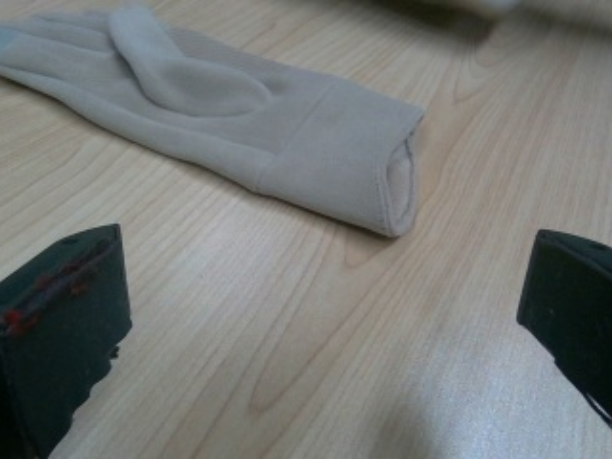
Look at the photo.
- So how far is the point at (354, 220) from the point at (488, 408) in cm? Format: JSON
- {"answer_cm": 7.4}
- Under 7 centimetres from the camera, the point at (159, 329)? Format: JSON
- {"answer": false}
- Could you estimate how far the point at (385, 203) is from the camera in cm? Format: JSON
- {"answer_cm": 15.8}
